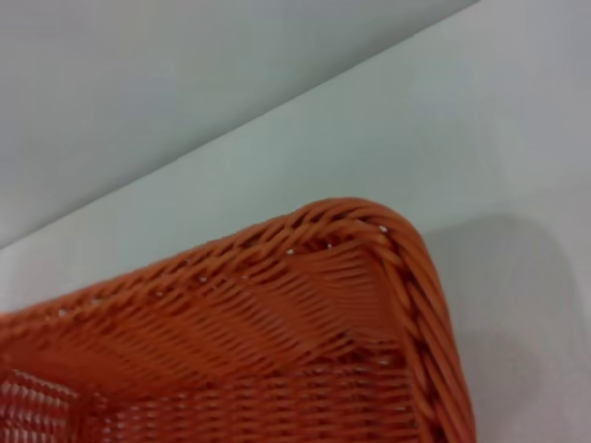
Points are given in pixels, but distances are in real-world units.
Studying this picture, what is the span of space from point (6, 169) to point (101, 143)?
0.093 meters

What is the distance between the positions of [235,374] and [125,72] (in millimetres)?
238

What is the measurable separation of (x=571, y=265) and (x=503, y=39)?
0.172m

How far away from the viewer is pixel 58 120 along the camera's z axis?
459mm

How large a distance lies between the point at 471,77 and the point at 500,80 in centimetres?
2.1

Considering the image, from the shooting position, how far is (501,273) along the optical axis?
0.306 m

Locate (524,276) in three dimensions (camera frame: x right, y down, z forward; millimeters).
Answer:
(120, 29, 303)

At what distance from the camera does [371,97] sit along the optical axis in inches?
16.79

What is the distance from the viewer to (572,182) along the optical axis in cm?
31.4

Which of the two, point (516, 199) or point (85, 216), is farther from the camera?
point (85, 216)

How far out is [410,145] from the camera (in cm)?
38.1

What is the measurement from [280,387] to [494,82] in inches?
9.53

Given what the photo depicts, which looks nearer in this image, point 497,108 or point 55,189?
point 497,108

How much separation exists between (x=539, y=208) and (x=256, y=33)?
23.5 cm

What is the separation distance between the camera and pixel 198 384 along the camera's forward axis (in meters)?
0.382

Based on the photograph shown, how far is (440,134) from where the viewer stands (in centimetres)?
37.2

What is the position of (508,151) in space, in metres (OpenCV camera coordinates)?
(0.124, -0.043, 0.338)

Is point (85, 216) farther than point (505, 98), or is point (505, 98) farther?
point (85, 216)

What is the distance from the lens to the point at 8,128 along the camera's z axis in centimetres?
45.9

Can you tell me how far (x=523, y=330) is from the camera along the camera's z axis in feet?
0.950

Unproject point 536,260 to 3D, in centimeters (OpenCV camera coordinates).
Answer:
(12.8, 2.1, 30.6)
